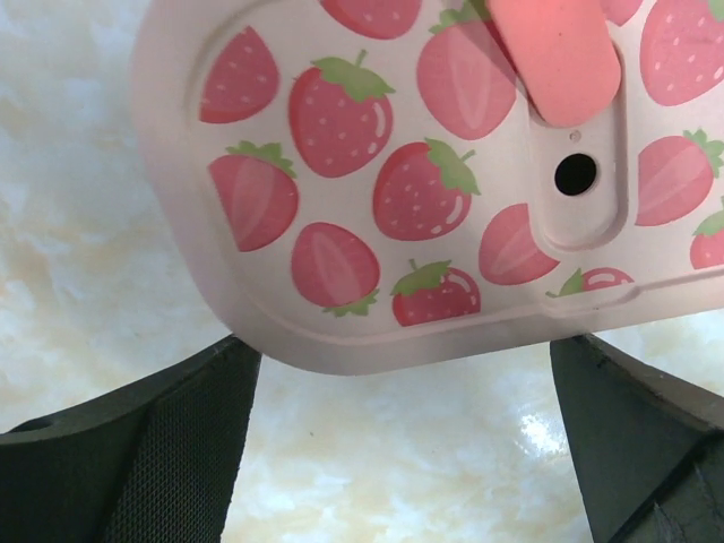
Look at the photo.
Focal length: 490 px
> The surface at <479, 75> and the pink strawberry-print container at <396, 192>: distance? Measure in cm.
2.7 cm
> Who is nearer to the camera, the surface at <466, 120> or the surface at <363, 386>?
The surface at <466, 120>
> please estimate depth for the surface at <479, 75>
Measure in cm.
9.0 cm
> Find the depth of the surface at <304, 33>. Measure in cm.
8.9 cm
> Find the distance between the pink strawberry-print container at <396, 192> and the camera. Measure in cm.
10.0 cm
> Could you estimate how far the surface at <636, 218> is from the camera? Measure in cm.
10.0 cm
